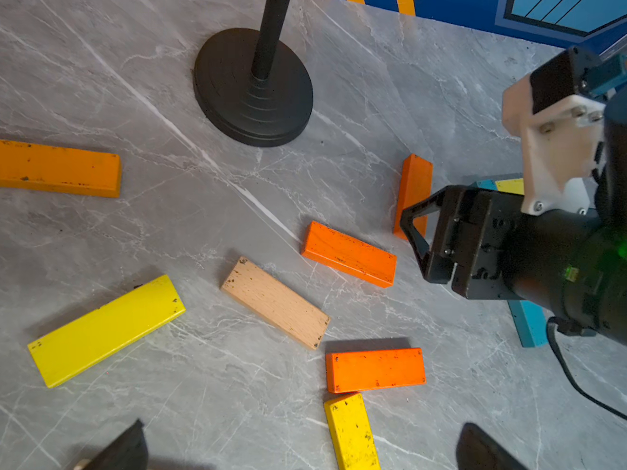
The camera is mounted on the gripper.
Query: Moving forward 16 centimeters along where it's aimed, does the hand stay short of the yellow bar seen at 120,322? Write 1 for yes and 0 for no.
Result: 0
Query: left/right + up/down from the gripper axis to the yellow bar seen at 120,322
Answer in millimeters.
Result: left: 124 millimeters, down: 44 millimeters
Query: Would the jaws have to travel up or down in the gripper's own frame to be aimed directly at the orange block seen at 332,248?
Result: down
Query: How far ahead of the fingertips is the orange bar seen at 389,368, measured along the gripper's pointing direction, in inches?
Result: 5.7 inches
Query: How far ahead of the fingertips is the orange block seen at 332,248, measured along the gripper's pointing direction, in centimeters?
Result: 19.6 centimeters
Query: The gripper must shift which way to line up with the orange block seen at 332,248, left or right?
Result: right
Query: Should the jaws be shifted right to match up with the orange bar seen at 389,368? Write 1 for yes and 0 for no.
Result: 1
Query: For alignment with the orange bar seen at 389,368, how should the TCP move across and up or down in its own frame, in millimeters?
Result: right: 72 millimeters, down: 113 millimeters
